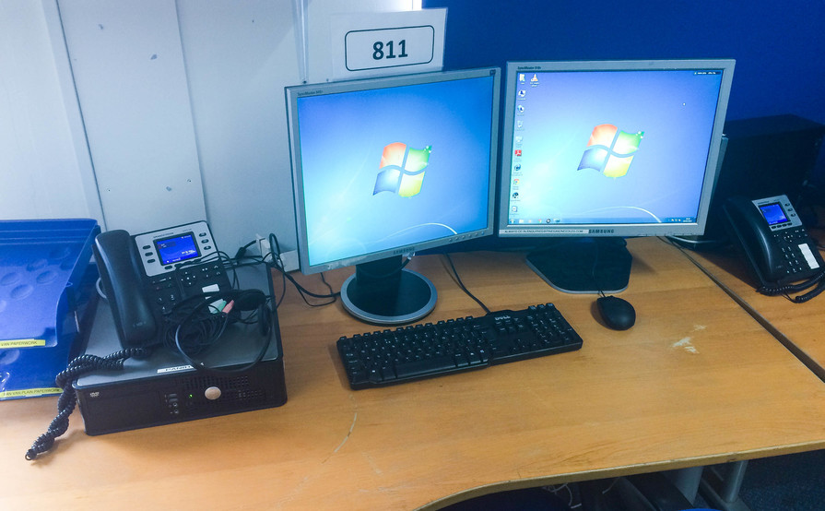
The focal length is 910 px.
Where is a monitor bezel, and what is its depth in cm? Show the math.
Position in the image: (609, 227)
Opposite edges: (500, 181), (725, 114)
Size in pixels = √((725 - 500)² + (181 - 114)²) = 235 px
True size ≈ 43.8 cm
Depth = focal length · true size / size in pixels = 910 · 43.8 / 235 = 169.6 cm
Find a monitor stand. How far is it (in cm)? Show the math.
Position in the image: (583, 265)
Opposite edges: (527, 262), (630, 267)
Size in pixels = √((630 - 527)² + (267 - 262)²) = 103 px
True size ≈ 20.4 cm
Depth = focal length · true size / size in pixels = 910 · 20.4 / 103 = 180.2 cm
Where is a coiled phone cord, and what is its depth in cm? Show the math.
Position in the image: (72, 396)
Opposite edges: (26, 458), (131, 348)
Size in pixels = √((131 - 26)² + (458 - 348)²) = 152 px
True size ≈ 22.9 cm
Depth = focal length · true size / size in pixels = 910 · 22.9 / 152 = 137.1 cm
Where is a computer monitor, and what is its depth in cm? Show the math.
Position in the image: (391, 180)
Opposite edges: (345, 307), (433, 73)
Size in pixels = √((433 - 345)² + (307 - 73)²) = 250 px
True size ≈ 43.5 cm
Depth = focal length · true size / size in pixels = 910 · 43.5 / 250 = 158.3 cm
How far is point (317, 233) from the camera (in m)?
1.56
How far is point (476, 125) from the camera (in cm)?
163.5
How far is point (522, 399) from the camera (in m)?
1.47
